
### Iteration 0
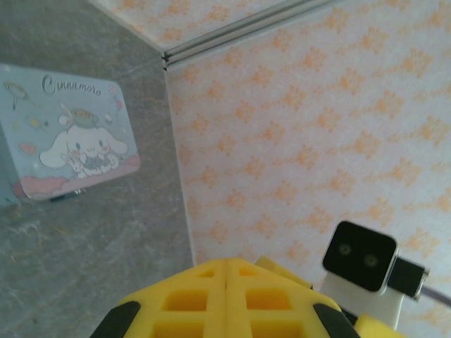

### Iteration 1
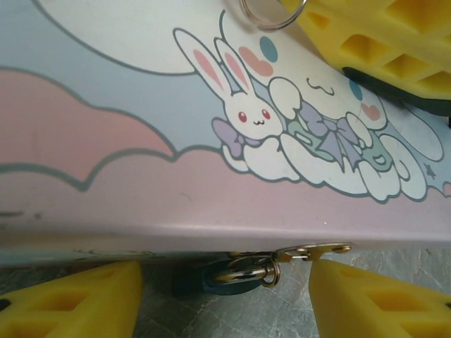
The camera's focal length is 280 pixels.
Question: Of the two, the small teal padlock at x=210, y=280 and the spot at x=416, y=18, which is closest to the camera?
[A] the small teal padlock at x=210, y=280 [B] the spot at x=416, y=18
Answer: [B]

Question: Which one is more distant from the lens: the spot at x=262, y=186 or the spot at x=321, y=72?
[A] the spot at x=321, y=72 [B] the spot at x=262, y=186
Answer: [A]

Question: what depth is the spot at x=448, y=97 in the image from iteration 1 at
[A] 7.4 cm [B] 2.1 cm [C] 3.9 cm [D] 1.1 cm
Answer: [A]

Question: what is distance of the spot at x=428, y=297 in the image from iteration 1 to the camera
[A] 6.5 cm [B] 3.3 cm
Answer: [A]

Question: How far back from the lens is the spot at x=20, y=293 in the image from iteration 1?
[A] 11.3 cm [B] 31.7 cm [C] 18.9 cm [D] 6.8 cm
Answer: [D]

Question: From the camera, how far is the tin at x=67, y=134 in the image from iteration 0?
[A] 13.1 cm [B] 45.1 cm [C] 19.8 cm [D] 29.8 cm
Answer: [D]

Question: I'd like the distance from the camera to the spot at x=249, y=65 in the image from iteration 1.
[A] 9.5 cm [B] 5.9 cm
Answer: [B]

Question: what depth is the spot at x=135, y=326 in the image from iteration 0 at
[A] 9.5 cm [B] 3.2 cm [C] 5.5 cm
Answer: [C]

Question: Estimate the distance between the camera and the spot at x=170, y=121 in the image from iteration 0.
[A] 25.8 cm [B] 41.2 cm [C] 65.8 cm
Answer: [C]

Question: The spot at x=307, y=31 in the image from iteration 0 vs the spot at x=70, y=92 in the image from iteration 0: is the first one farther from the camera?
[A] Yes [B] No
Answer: [A]

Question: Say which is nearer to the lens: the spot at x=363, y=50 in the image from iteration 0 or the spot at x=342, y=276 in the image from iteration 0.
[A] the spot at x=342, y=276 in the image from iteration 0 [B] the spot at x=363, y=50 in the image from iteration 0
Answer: [A]

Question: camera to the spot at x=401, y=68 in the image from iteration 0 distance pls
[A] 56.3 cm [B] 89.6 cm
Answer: [A]

